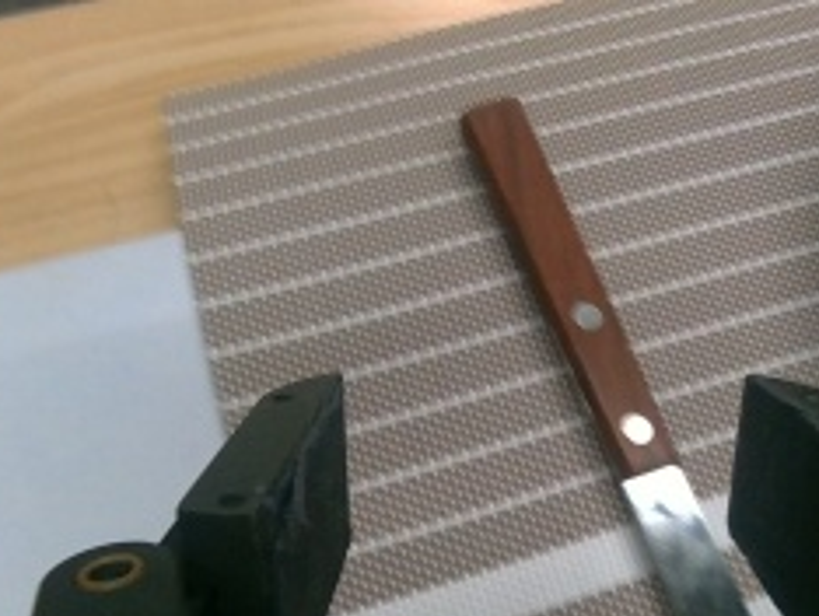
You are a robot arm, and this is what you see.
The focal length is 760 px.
A grasp on the brown wooden handle @ (498, 131) requires a jaw opening of about 0.014 meters.
The brown wooden handle @ (498, 131) has a depth from the camera of 0.183 meters.
